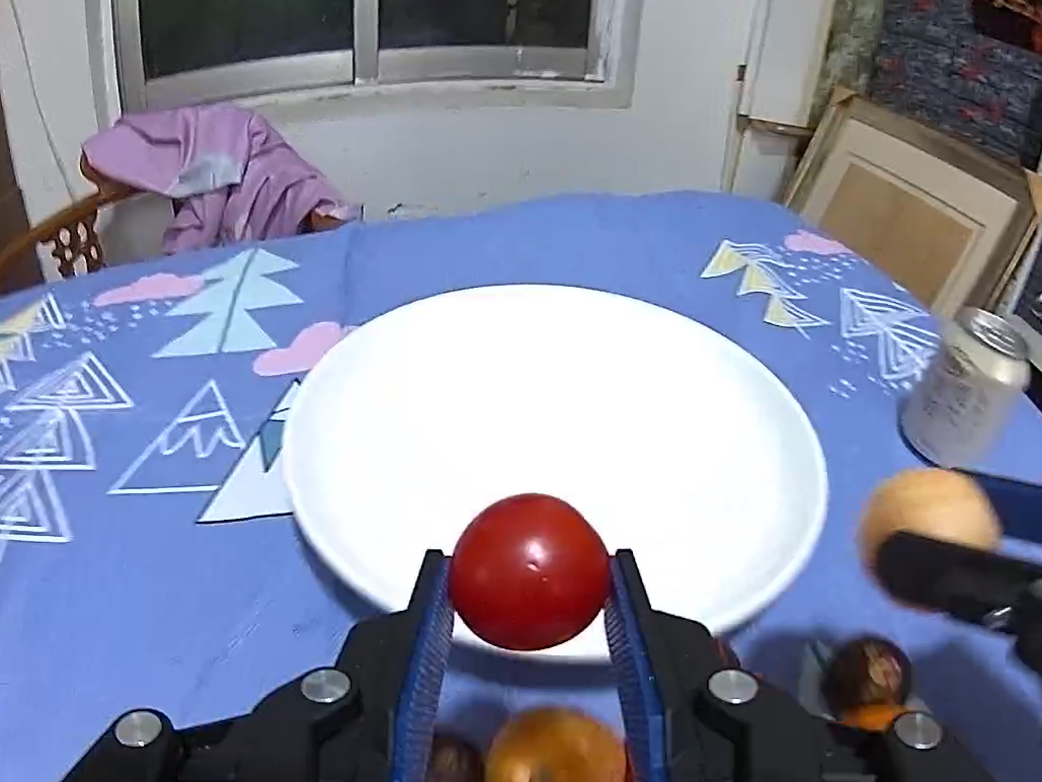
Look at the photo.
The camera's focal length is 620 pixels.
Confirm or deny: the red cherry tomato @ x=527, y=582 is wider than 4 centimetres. no
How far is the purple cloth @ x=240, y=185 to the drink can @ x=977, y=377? ~98.1 centimetres
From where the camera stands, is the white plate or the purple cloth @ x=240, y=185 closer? the white plate
